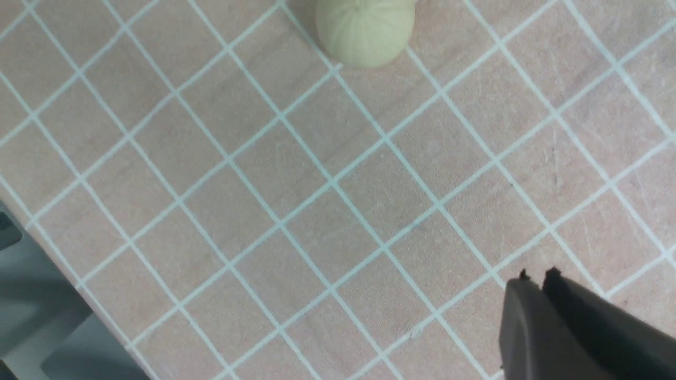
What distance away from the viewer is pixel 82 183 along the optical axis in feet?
0.971

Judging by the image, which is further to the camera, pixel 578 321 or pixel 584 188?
pixel 584 188

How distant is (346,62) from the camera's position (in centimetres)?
25.4

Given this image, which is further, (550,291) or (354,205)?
(354,205)

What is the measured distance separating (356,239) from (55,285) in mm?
203

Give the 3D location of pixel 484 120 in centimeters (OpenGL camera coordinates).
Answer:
(7.6, 4.4, -27.0)

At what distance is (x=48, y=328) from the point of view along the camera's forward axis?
320mm

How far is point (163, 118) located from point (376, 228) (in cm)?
14.3

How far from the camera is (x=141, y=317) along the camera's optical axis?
0.297m

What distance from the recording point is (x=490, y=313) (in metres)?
0.276

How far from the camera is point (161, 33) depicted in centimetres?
28.4

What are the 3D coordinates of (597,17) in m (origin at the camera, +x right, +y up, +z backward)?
(0.135, 0.098, -0.260)

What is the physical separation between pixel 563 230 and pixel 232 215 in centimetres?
19.1

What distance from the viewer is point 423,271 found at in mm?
278

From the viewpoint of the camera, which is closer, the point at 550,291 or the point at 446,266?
the point at 550,291

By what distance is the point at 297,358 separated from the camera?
0.289m

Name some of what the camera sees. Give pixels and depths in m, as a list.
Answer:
- bun [364, 29]: 0.239 m

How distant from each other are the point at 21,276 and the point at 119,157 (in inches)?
4.45
